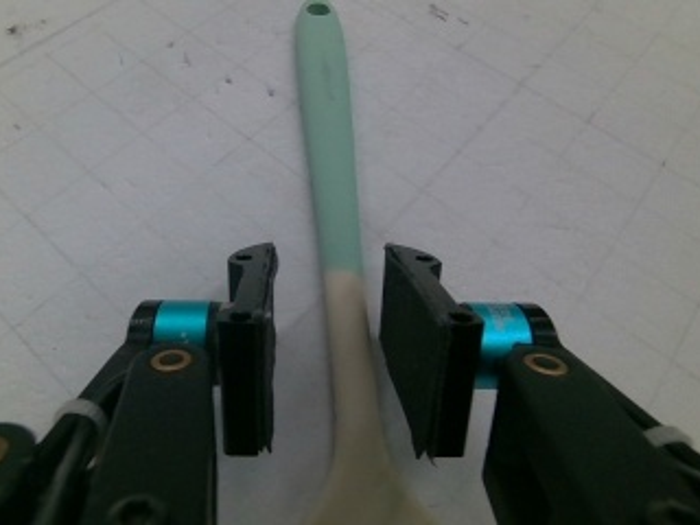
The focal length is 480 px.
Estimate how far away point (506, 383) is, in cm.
6.8
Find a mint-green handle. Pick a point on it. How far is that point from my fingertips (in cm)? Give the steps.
Where the fingertips would meet: at (328, 288), depth ≈ 11.2 cm
Mint-green handle: at (327, 136), depth ≈ 13.5 cm
Ahead = object depth - fingertip depth = 13.5 - 11.2 = 2.3 cm
Right of the fingertips ≈ 0.2 cm
Down from the fingertips ≈ -4.2 cm
Total distance = √(ahead² + right² + down²) = √(2.3² + 0.2² + (-4.2)²) = 4.8 cm
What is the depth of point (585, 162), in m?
0.138
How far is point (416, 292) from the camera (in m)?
0.078
